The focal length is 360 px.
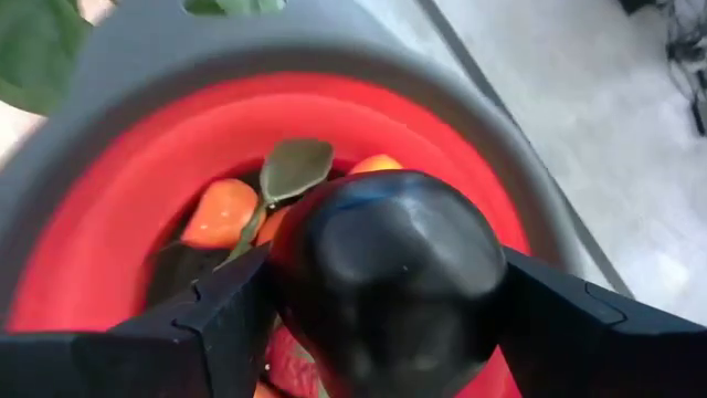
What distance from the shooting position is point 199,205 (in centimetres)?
15.3

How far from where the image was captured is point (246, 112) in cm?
14.3

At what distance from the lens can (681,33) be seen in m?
2.06

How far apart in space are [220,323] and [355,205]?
0.04 m

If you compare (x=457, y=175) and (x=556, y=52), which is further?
(x=556, y=52)

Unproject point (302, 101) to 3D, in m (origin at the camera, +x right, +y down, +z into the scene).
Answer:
(-0.021, -0.040, 0.150)

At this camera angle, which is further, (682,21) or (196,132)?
(682,21)

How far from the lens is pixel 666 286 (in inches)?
65.70

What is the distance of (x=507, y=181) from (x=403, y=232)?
0.10m

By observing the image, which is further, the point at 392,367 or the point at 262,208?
the point at 262,208

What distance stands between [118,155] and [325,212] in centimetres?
8.1

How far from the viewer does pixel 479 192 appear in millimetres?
163

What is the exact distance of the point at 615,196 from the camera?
5.561 feet

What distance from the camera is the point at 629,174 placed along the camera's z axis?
5.755ft

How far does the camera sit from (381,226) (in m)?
0.07

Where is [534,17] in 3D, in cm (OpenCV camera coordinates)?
(91.0, -89.7, 177.9)

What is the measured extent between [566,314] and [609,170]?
2043 millimetres

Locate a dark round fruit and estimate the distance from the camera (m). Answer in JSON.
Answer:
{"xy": [386, 254], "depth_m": 0.072}
